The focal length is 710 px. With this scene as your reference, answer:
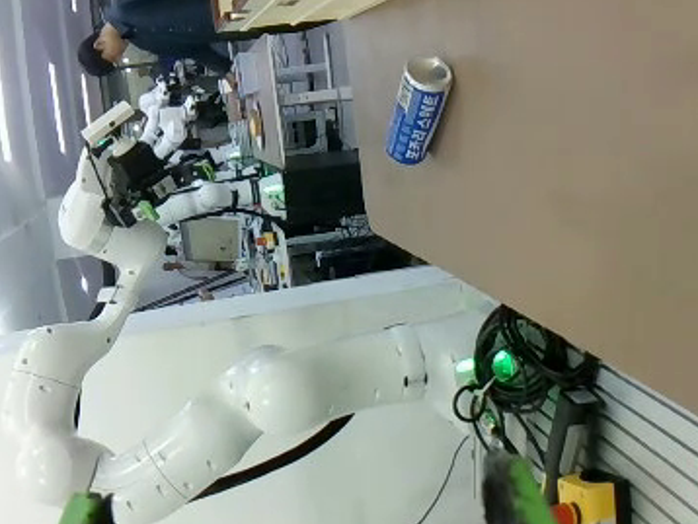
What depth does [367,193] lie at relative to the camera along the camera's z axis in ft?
3.705

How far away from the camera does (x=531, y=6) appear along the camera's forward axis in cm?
53.9

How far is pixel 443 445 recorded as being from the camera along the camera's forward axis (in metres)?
2.082

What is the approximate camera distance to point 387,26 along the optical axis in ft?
2.922

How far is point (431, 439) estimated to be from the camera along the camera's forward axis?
207.4cm

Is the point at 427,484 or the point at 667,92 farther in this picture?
the point at 427,484

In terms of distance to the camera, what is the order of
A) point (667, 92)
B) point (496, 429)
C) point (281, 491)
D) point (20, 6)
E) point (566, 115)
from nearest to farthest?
point (667, 92) → point (566, 115) → point (496, 429) → point (281, 491) → point (20, 6)

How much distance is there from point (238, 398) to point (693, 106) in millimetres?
697

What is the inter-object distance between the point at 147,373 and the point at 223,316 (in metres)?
0.270

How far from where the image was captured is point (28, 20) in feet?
17.066

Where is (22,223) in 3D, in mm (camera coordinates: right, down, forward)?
(-2538, -325, 5047)

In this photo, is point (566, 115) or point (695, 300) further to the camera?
point (566, 115)

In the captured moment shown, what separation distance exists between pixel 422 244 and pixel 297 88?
14.496 feet

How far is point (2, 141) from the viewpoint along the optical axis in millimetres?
4590

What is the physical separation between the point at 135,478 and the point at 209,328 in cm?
105.0

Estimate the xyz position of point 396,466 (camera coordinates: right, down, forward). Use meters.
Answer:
(0.150, 0.622, 2.069)

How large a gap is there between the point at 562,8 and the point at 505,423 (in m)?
0.666

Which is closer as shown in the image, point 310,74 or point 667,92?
point 667,92

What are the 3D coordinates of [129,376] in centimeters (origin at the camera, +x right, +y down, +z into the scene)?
(-61.7, 32.2, 188.6)

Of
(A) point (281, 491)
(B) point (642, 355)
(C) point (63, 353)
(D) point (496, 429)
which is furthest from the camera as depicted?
(A) point (281, 491)

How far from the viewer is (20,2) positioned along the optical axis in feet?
16.295

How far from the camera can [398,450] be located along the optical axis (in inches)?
81.12

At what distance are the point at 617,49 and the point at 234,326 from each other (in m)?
1.599
